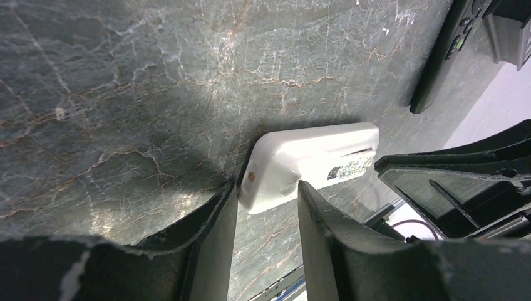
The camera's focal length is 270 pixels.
Operator: Tell me the sideways offset of the black remote relative to the end effector.
Robot: 155 millimeters to the right.
Operator: By how much should the gripper move forward to bring its tips level with the black remote?
Robot: 134 millimeters.
